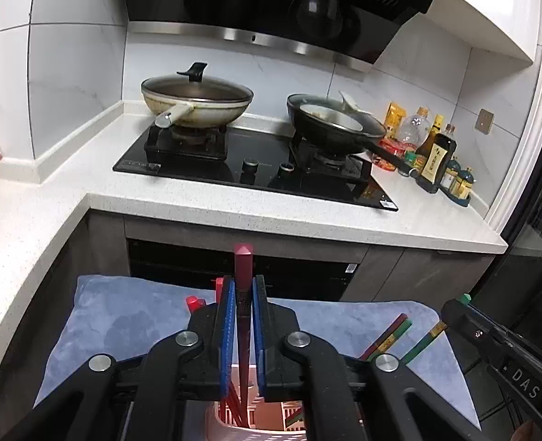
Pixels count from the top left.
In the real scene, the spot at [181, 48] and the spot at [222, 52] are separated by 15 cm, point to point.
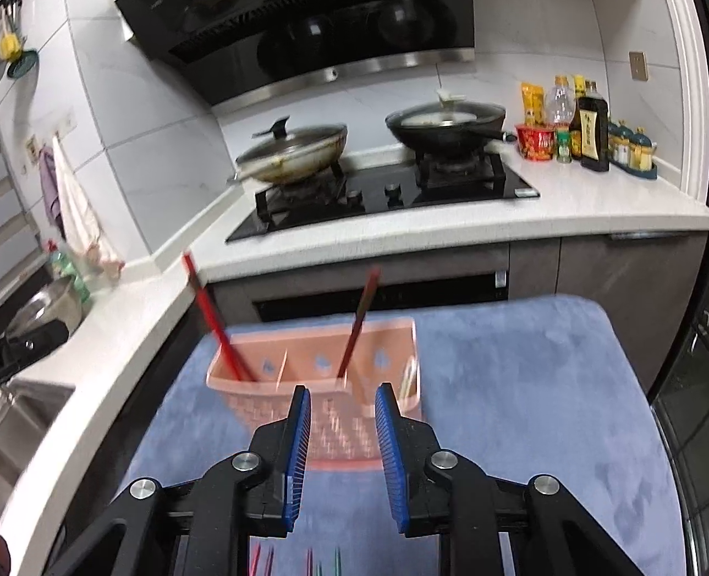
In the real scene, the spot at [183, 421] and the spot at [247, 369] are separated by 20 cm, point to point.
